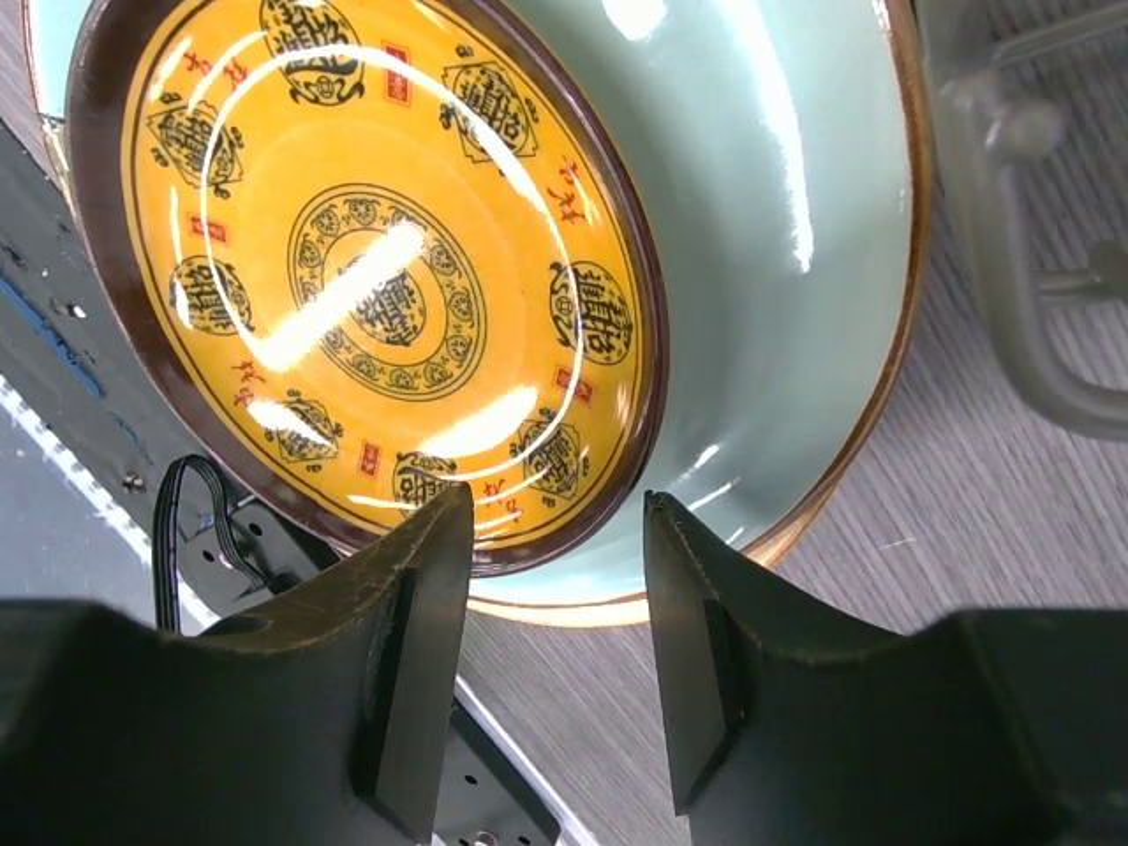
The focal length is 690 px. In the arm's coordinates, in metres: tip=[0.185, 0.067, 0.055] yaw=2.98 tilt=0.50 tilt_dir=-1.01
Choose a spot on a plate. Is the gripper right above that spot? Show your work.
Plate: at (561, 265)
Spot straight below the gripper: (576, 470)
Error right in the picture ≈ -0.004 m
Error up in the picture ≈ 0.048 m
Picture right, in the arm's axes = (cos(yaw), sin(yaw)) = (cos(2.98), sin(2.98)) = (-0.987, 0.161)
Picture up, in the arm's axes = (-sin(yaw), cos(yaw)) = (-0.161, -0.987)
Move = error right × picture right + error up × picture up = -0.004 × (-0.987, 0.161) + 0.048 × (-0.161, -0.987) = (-0.004, -0.048) m
New position = tip + move = (0.185, 0.067) + (-0.004, -0.048) = (0.181, 0.019) m
Length of the move = √((-0.004)² + (-0.048)²) = 0.048 m
Lined up (within 0.02 m)? 0.048 ≥ 0.02, so no
